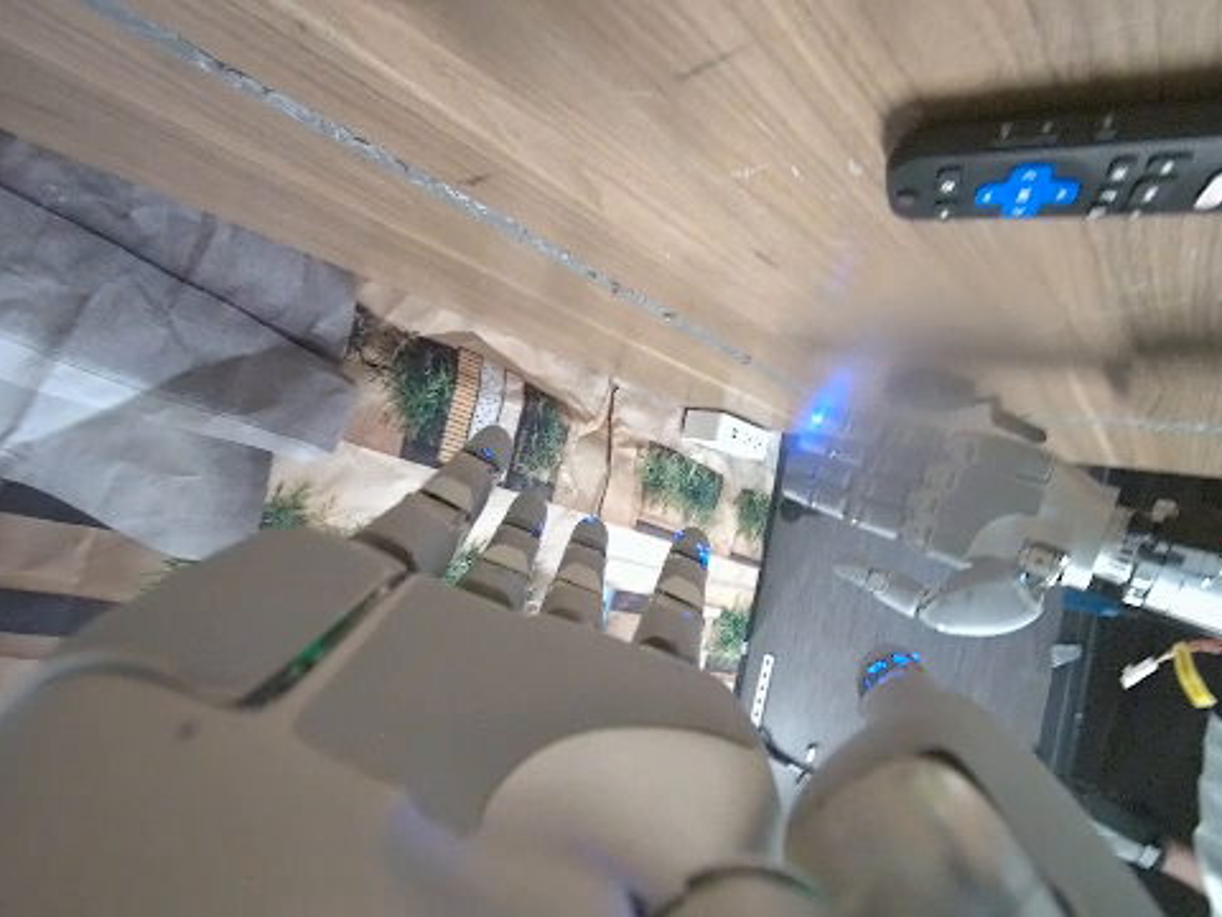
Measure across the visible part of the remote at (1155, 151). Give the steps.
Actual size: about 3.0 cm
Opposite edges: (1153, 105), (1159, 212)
Apparent size = sqrt((1159 - 1153)^2 + (212 - 105)^2) = 107 px
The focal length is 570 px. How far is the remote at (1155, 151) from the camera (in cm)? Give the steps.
Depth = focal length * actual size / apparent size = 570 * 3.0 / 107 = 16.0 cm
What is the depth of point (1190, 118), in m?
0.156
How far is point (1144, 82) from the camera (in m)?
0.161
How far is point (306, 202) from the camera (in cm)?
39.3
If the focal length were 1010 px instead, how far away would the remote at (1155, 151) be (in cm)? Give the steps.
Depth = focal length * actual size / apparent size = 1010 * 3.0 / 107 = 28.3 cm
